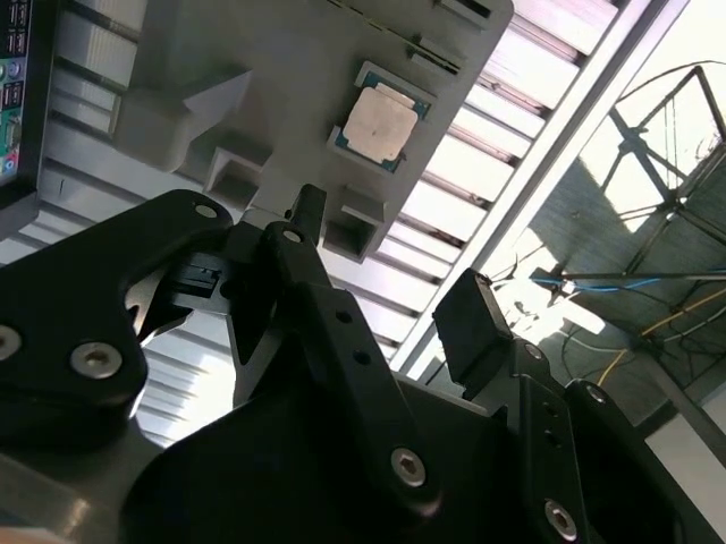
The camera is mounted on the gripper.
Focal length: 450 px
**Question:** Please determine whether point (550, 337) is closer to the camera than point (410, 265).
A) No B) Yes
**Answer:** A

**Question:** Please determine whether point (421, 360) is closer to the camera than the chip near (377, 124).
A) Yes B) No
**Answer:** B

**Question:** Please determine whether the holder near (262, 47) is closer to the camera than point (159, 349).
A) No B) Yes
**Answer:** B

